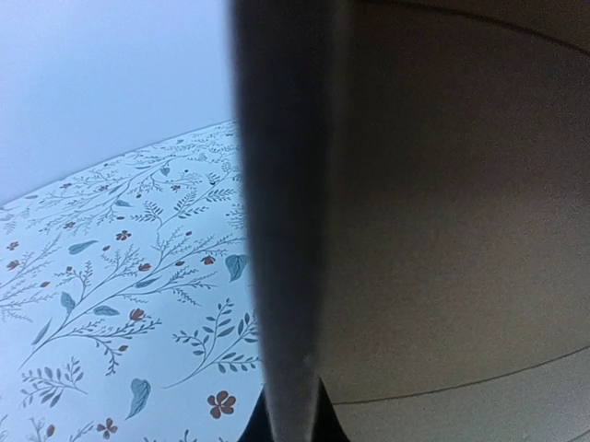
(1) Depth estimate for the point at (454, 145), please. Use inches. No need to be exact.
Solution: Estimated at 2 in.
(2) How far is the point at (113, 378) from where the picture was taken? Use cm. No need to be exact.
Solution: About 15 cm from the camera.
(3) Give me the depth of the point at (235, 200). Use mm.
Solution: It's about 348 mm away.
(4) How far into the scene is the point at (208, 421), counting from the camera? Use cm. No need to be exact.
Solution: About 14 cm.
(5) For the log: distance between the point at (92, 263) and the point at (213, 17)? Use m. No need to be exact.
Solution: roughly 0.50 m
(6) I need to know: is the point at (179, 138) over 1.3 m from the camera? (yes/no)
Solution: No.
